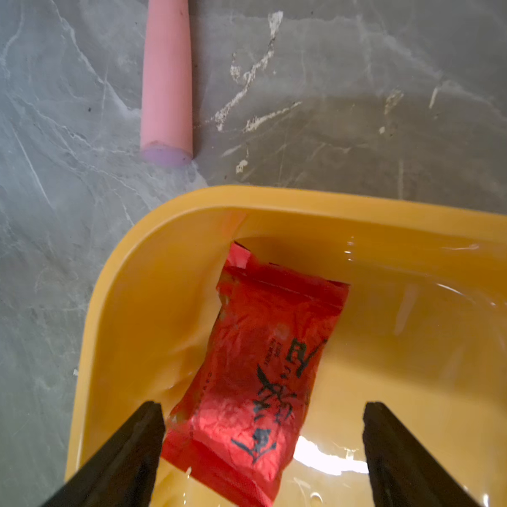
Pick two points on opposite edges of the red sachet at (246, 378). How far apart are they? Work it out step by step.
True size ~ 4.6 cm
Edges: (203, 362), (309, 401)
Size in the image = sqrt((309 - 203)**2 + (401 - 362)**2) = 113 px
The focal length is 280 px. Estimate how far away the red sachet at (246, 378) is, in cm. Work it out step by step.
Distance = focal length * true size / size in the image = 280 * 4.6 / 113 = 11.4 cm
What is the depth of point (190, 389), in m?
0.123
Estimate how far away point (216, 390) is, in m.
0.117
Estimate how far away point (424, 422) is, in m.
0.124
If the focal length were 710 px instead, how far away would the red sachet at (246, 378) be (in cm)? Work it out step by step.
Distance = focal length * true size / size in the image = 710 * 4.6 / 113 = 28.9 cm
